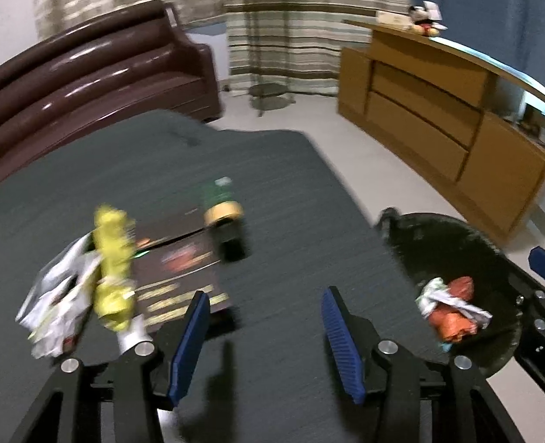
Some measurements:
Prompt: distance camera the plant stand at pixel [268, 89]
Answer in inches. Just the number.
Response: 66.3

Prompt: How far does the yellow wrapper at pixel [113, 268] lie from the point of view of this shot in inches? Just the number.
Response: 6.1

Prompt: What distance is point [70, 86] from the camera at in inches? Just the number.
Response: 49.5

Prompt: How do the brown sofa at pixel [87, 86] and the yellow label at pixel [222, 212] compare, which is closer to the camera?
Response: yellow label

Prompt: Tell me the distance between the camera and the bin at pixel [435, 238]. Answer in inches. Just the number.
Response: 13.3

Prompt: If I'm looking through this camera, how far away is the wooden cabinet at pixel [449, 120] in inches? Just the number.
Response: 34.0

